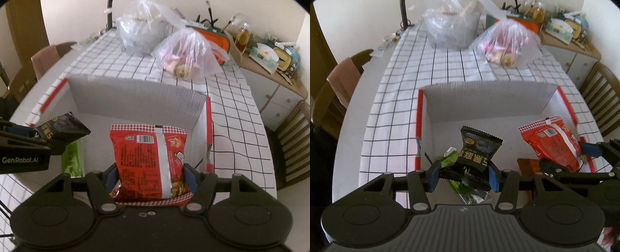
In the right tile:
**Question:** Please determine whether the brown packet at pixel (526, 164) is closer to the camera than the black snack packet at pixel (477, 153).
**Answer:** no

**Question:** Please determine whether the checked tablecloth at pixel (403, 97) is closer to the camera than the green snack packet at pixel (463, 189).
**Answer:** no

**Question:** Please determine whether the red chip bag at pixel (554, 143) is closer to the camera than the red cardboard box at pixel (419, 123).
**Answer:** yes

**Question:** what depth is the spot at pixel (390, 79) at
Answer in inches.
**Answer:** It's about 15.5 inches away.

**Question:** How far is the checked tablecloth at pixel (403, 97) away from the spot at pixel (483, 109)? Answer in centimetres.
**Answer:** Somewhere around 21.5 centimetres.

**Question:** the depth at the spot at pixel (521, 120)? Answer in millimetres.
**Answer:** 322 millimetres.

